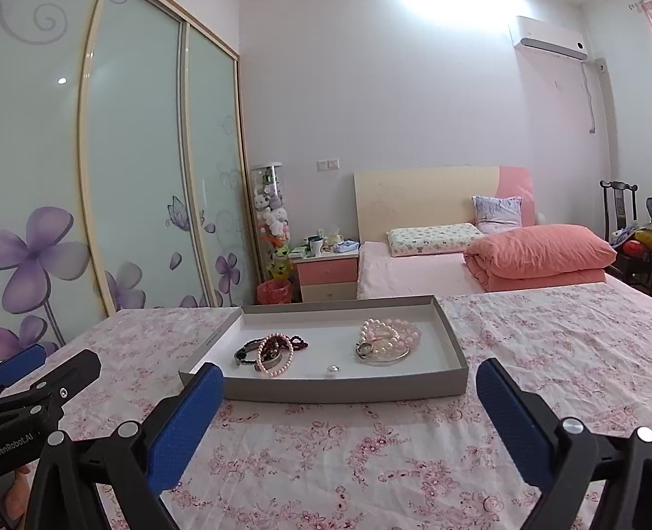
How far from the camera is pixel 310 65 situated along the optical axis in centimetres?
212.4

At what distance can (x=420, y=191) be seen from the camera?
2.212 metres

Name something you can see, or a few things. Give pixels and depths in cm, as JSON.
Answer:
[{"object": "grey tray", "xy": [450, 345], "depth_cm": 33.7}, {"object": "floral cloth", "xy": [352, 474], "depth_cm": 20.1}]

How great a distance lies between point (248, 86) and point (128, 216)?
5.616 feet

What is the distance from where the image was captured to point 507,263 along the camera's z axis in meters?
1.092

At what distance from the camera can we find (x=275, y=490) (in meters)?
0.190

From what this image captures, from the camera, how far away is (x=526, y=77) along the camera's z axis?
1.854 metres

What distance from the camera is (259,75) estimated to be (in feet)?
7.196

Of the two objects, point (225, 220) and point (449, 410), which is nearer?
point (449, 410)

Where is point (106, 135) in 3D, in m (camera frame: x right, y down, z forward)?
(-0.942, -0.550, 0.955)

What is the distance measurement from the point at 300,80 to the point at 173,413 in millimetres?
2620

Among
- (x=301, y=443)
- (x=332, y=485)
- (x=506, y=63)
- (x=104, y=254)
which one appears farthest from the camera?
(x=506, y=63)

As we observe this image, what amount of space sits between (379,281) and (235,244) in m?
1.167

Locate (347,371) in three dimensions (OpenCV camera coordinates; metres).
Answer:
(0.024, 0.127, 0.346)

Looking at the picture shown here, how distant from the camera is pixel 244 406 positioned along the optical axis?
11.89 inches

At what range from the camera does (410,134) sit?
2173 millimetres

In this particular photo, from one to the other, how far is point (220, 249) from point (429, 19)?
2533mm
